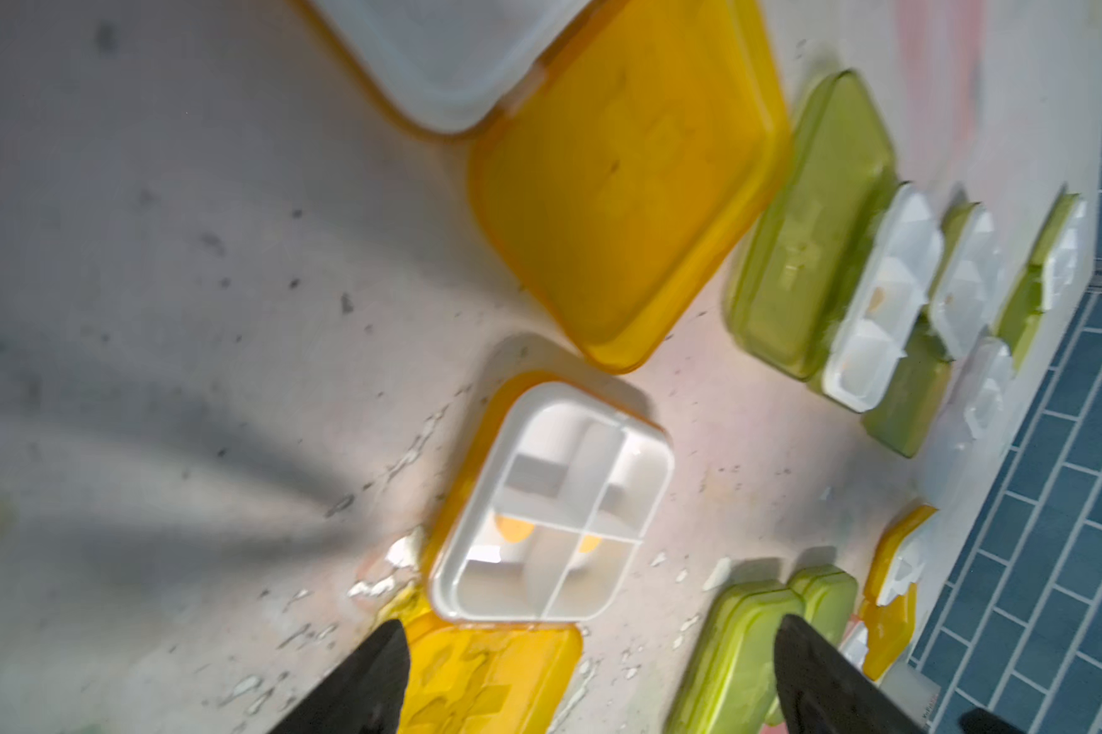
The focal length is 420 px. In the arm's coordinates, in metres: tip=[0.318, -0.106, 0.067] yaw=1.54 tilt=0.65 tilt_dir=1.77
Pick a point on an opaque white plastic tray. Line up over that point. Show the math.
Opaque white plastic tray: at (535, 556)
Going straight down, the gripper lands at: (505, 521)
Gap right in the picture: about 0.009 m
Gap up in the picture: about -0.016 m
Picture right, in the arm's axes = (cos(yaw), sin(yaw)) = (cos(1.54), sin(1.54)) = (0.031, 1.000)
Picture up, in the arm's axes = (-sin(yaw), cos(yaw)) = (-1.000, 0.031)
Move = gap right * picture right + gap up * picture up = 0.009 * (0.031, 1.000) + (-0.016) * (-1.000, 0.031) = (0.016, 0.009) m
New position = tip + move = (0.318, -0.106) + (0.016, 0.009) = (0.334, -0.097) m
Length of the move = sqrt(0.016^2 + 0.009^2) = 0.018 m
Lined up already (within 0.02 m)? 0.018 < 0.02, so yes
